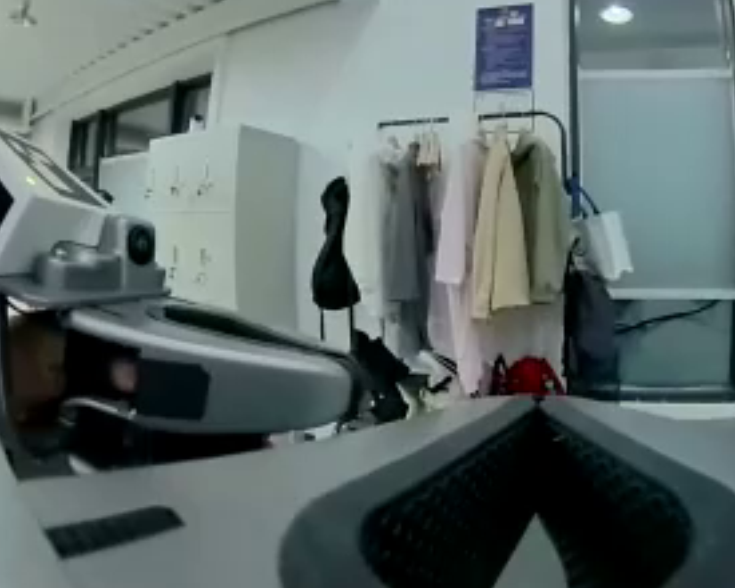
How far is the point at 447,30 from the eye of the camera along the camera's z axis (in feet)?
5.805

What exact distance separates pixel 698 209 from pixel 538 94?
103.5 cm

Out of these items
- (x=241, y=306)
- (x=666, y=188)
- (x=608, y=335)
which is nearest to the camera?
(x=608, y=335)

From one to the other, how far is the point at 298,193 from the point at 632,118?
1.926 meters

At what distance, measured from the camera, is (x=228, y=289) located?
7.266 feet

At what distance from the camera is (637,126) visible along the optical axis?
1611 mm

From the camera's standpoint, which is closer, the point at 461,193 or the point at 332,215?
the point at 461,193

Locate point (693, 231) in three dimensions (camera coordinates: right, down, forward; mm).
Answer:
(1591, -259, 1555)

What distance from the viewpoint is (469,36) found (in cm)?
170.8

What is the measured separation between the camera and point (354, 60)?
2112mm

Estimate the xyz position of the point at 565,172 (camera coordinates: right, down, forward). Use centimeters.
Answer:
(75.2, -47.0, 140.5)

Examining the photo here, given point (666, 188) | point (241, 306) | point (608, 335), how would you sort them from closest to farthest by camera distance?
1. point (608, 335)
2. point (666, 188)
3. point (241, 306)

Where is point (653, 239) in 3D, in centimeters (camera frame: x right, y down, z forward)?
(141.3, -23.4, 168.2)

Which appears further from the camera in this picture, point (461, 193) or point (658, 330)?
point (658, 330)

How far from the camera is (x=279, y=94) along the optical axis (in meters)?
2.456

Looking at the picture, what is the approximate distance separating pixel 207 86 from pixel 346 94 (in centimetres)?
184.7

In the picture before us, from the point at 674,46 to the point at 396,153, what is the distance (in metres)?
1.590

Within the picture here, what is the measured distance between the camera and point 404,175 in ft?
5.360

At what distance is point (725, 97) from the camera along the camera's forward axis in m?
1.311

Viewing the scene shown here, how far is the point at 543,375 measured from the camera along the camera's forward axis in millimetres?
1528

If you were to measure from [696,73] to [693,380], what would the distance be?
171.0 centimetres

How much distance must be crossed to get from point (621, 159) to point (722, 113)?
0.616 meters

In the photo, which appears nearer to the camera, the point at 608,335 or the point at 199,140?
the point at 608,335
